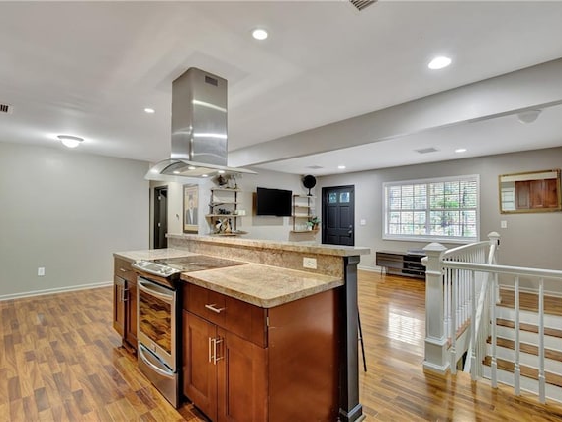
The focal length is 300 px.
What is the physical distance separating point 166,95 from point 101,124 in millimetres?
1445

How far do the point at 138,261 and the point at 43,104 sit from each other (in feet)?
6.59

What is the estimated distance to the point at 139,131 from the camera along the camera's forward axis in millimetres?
4032

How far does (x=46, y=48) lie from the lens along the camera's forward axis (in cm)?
208

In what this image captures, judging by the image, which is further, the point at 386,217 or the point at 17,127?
the point at 386,217

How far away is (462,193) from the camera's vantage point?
5.80 metres

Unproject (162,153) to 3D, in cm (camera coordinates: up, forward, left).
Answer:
(104, 530, 212)

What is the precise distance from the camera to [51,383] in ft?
7.65

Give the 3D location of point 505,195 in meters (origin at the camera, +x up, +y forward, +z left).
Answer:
(0.28, 5.26, -4.01)

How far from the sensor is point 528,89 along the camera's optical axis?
90.2 inches

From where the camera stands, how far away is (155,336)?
2.29 meters

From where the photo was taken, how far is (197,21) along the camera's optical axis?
5.89ft

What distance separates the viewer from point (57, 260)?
5037mm

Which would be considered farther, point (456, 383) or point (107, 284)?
point (107, 284)

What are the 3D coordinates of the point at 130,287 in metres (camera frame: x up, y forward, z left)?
(-0.72, 2.78, 1.41)

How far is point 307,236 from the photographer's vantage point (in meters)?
8.14

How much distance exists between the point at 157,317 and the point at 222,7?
2.13m

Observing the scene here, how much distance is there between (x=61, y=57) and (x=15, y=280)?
4.18 metres

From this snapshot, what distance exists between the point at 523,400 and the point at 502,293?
345 centimetres

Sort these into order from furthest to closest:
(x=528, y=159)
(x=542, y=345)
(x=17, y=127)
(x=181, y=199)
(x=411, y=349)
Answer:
(x=181, y=199)
(x=528, y=159)
(x=17, y=127)
(x=411, y=349)
(x=542, y=345)

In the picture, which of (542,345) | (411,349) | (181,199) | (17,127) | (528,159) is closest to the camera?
(542,345)

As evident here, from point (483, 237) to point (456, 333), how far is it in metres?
3.39
